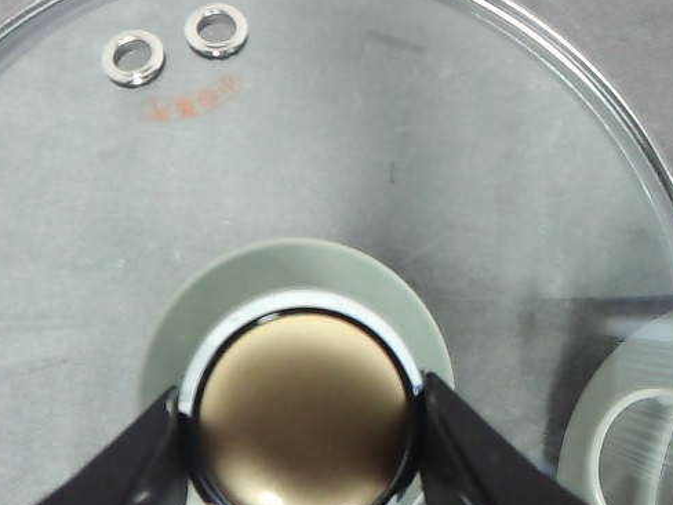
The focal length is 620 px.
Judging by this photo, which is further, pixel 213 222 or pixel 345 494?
pixel 213 222

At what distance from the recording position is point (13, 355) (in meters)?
0.394

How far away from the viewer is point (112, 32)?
0.169 m

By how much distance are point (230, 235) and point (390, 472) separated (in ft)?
1.017

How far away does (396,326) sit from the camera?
137 millimetres

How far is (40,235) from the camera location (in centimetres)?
39.1

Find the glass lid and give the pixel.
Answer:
(269, 138)

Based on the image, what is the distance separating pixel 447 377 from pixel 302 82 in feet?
1.129

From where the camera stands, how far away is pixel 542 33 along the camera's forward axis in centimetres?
17.7

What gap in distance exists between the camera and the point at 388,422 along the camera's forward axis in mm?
110

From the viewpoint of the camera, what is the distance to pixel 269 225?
0.406 m

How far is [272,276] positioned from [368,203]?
1.024 feet

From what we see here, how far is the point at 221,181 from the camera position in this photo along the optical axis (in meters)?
0.432

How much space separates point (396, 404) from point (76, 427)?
1.159ft

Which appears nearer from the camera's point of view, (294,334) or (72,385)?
(294,334)

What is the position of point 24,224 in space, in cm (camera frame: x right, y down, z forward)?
(-20.0, -1.8, 39.5)

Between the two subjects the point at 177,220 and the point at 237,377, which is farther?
the point at 177,220

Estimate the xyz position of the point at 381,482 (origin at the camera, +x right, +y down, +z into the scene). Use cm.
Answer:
(0.8, 3.9, 10.8)
